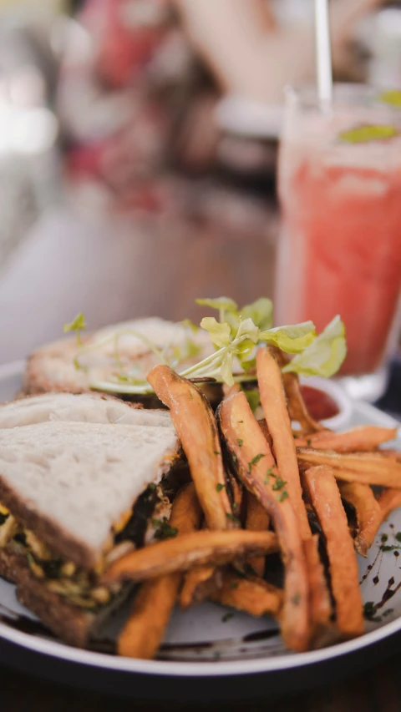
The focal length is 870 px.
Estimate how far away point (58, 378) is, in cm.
40.2
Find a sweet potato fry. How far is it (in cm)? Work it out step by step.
Location: (276, 507)
Opposite edges: (236, 395), (306, 648)
Size in pixels = sqrt((306 - 236)^2 + (648 - 395)^2) = 263 px
Physical size ≈ 9.5 cm
Depth = focal length * physical size / size in pixels = 870 * 9.5 / 263 = 31.4 cm
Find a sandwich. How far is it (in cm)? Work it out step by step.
Location: (112, 356)
Opposite edges: (25, 376), (205, 334)
Size in pixels = sqrt((205 - 25)^2 + (376 - 334)^2) = 185 px
Physical size ≈ 8.8 cm
Depth = focal length * physical size / size in pixels = 870 * 8.8 / 185 = 41.4 cm
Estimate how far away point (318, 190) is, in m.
0.492
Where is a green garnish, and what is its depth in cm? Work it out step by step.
Location: (227, 347)
Opposite edges: (74, 360), (342, 340)
Size in pixels = sqrt((342 - 74)^2 + (360 - 340)^2) = 269 px
Physical size ≈ 11.6 cm
Depth = focal length * physical size / size in pixels = 870 * 11.6 / 269 = 37.5 cm
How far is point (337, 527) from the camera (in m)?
0.318
